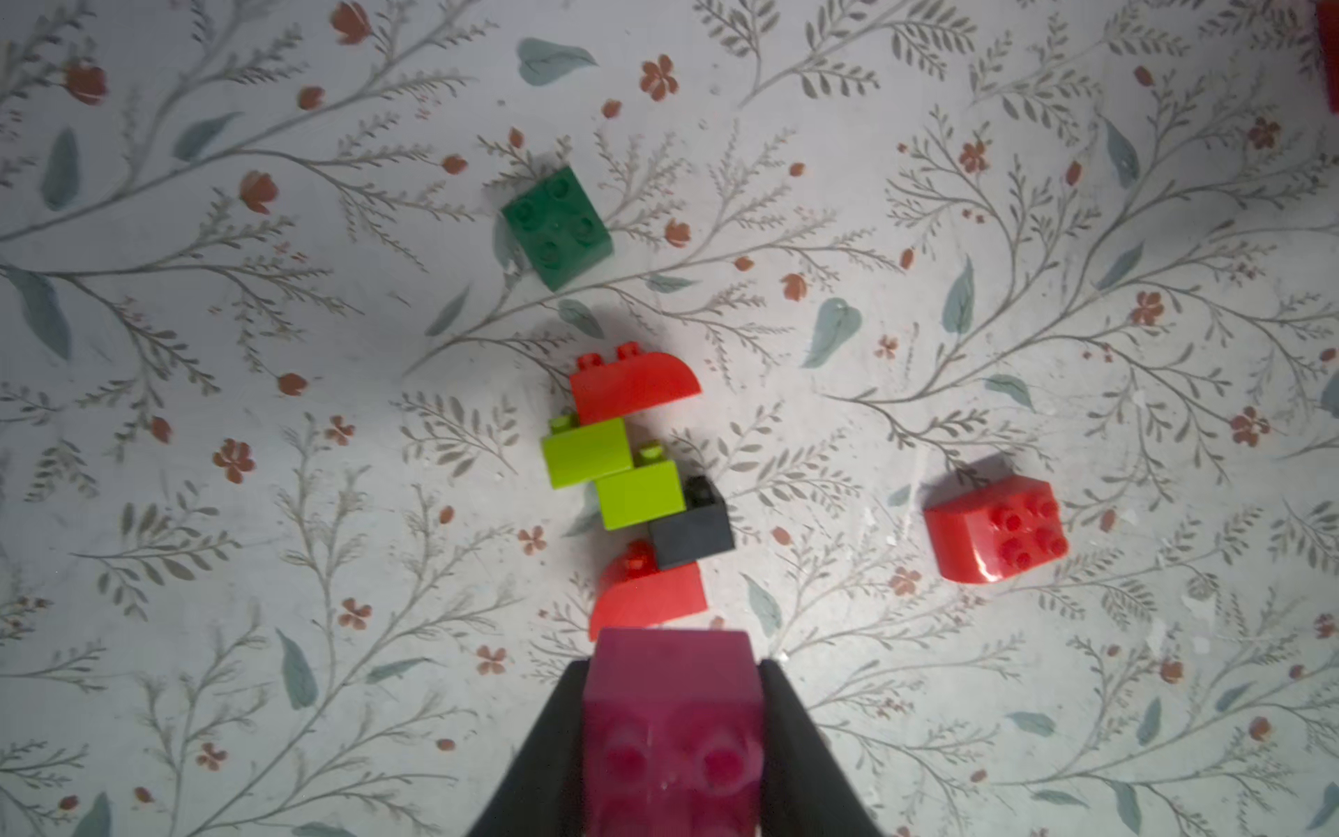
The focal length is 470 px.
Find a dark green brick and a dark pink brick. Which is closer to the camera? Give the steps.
Dark green brick: pixel (556, 227), depth ≈ 18.1 cm
Dark pink brick: pixel (670, 666), depth ≈ 8.3 cm
Compare the depths: 8.3 < 18.1
Closer to the camera: dark pink brick
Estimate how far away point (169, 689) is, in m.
0.201
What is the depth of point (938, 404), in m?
0.214
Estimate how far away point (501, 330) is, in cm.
20.1
